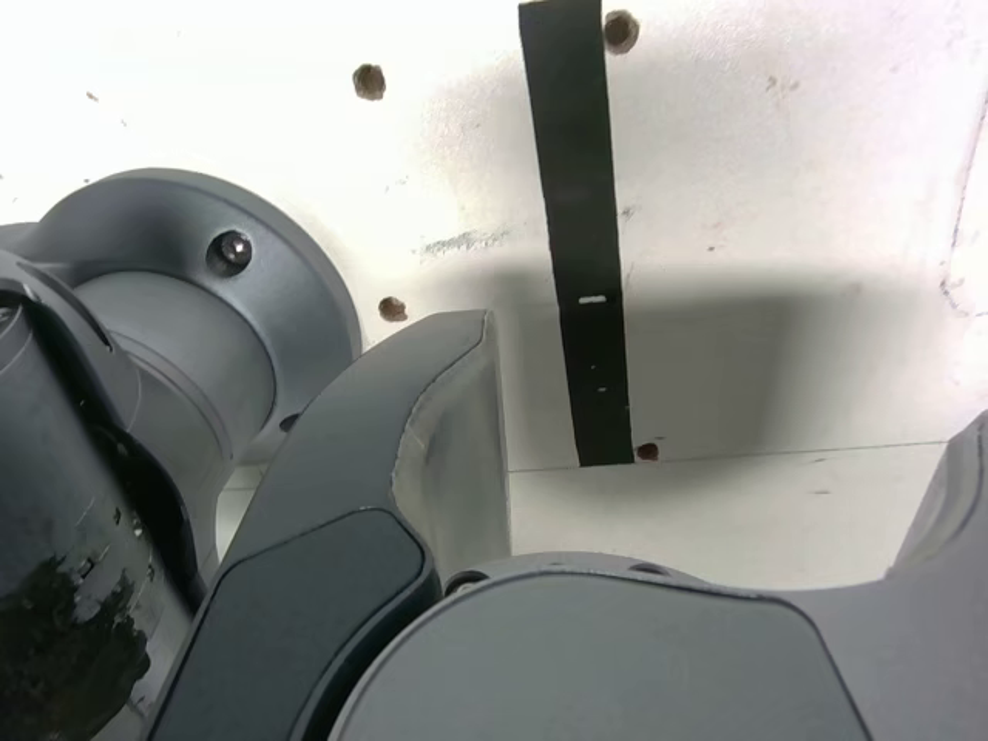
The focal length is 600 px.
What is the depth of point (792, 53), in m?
0.145
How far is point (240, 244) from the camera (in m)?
0.172
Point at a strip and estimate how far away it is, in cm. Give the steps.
Pixel: (584, 249)
Opposite edges: (548, 235), (619, 228)
Size in pixels = √((619 − 548)² + (235 − 228)²) = 71 px
True size ≈ 2.0 cm
Distance from the camera = focal length × true size / size in pixels = 600 × 2.0 / 71 = 16.9 cm
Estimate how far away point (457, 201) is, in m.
0.171
